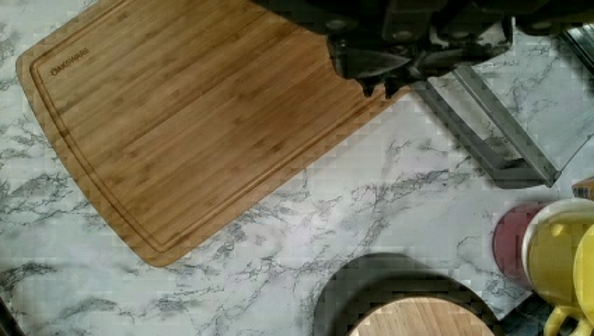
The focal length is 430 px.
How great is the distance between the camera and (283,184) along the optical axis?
1.652 feet

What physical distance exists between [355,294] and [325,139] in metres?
0.183

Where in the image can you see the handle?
(491, 129)

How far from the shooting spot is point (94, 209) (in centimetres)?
48.1

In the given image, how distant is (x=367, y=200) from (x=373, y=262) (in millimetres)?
77

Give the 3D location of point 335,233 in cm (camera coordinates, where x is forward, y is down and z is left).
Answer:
(50.3, 8.1, -3.7)

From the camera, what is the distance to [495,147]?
20.21 inches

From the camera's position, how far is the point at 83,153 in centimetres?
47.6

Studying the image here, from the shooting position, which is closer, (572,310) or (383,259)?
(572,310)

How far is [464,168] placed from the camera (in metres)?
0.512

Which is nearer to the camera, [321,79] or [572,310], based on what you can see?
[572,310]

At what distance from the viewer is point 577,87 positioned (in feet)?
1.719

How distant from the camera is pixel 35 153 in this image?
1.588 feet

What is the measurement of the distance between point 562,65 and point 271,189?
383mm

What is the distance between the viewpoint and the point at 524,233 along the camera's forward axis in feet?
1.401

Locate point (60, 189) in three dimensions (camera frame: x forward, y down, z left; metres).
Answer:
(0.482, 0.029, 0.270)

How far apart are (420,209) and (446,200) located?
1.24 inches

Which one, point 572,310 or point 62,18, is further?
point 62,18
